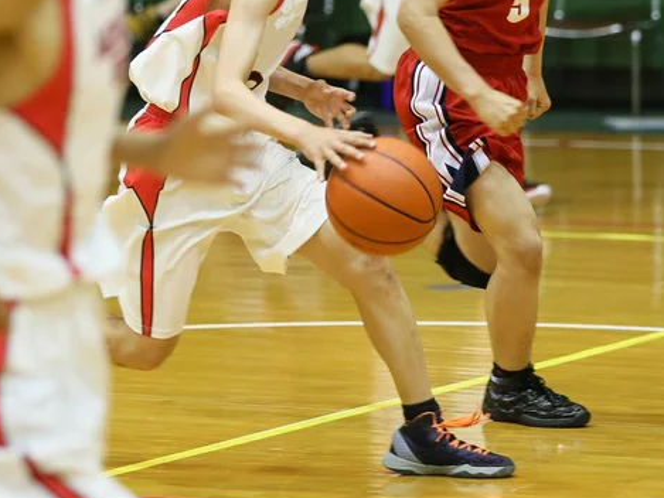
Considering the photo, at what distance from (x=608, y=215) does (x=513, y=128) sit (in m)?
8.78

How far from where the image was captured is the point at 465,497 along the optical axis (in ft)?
24.4

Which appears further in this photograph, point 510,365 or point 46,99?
point 510,365

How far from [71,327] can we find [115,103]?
0.33 m

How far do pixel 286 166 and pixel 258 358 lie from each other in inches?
96.0

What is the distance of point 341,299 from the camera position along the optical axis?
40.9ft

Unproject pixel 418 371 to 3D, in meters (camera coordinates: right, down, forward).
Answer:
(0.22, 0.32, 7.82)

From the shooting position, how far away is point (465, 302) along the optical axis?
12.2m

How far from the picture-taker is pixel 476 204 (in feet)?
28.1

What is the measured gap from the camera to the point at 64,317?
13.7ft

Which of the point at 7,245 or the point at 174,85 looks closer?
the point at 7,245

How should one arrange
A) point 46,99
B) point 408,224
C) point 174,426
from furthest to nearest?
point 174,426
point 408,224
point 46,99

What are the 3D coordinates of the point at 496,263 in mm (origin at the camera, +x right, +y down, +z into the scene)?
(493, 45, 9093)

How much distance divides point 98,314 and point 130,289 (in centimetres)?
372

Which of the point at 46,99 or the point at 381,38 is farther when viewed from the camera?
the point at 381,38

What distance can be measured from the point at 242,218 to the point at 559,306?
13.8ft

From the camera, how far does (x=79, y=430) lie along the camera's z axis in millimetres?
4157

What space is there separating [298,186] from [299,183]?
1 cm

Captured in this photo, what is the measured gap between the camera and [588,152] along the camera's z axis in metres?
21.0

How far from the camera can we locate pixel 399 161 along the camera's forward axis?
23.2 ft

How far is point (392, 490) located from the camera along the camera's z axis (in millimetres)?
7532

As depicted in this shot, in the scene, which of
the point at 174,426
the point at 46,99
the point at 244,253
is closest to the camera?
the point at 46,99

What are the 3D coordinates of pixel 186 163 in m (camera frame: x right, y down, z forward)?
(-0.22, -0.13, 4.53)
